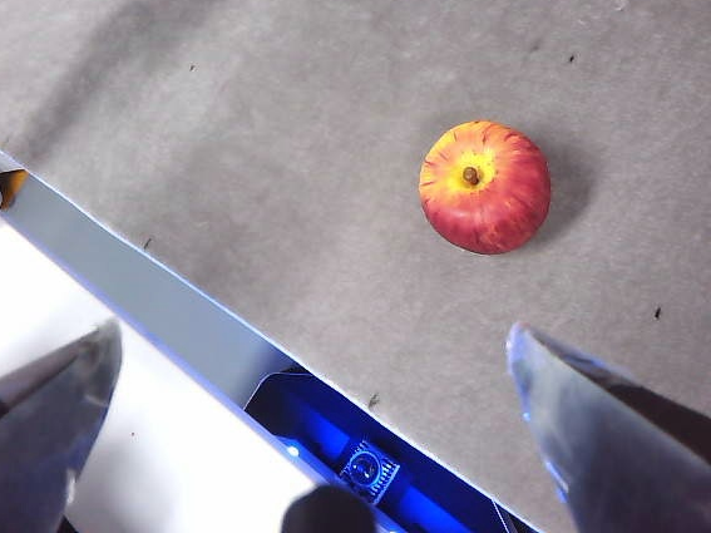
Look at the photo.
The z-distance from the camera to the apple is 29 centimetres.
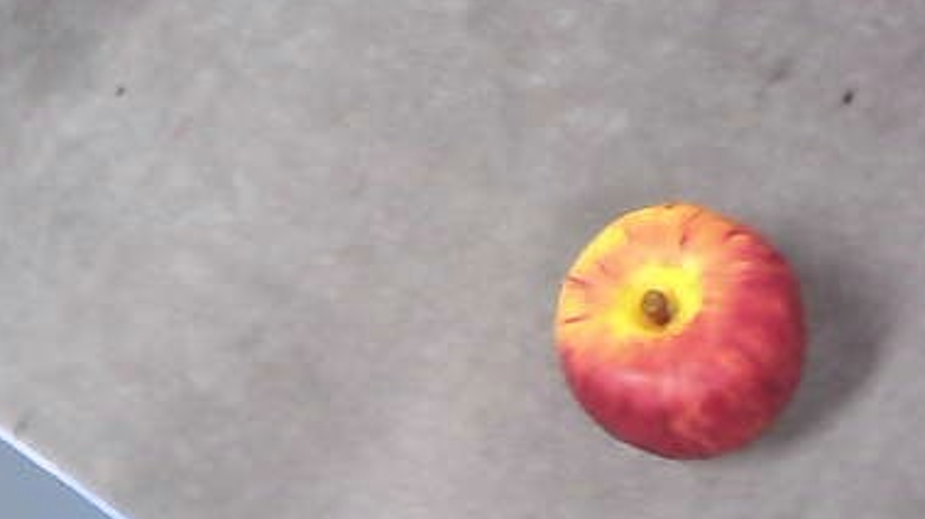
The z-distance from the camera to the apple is 30 centimetres.
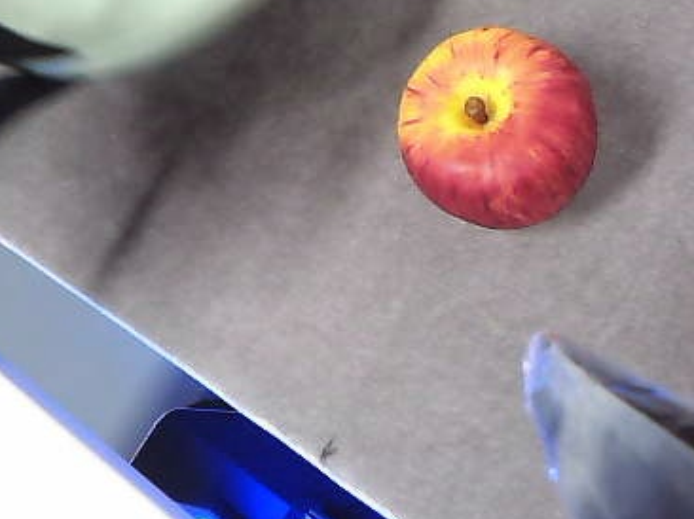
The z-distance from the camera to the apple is 29 centimetres.
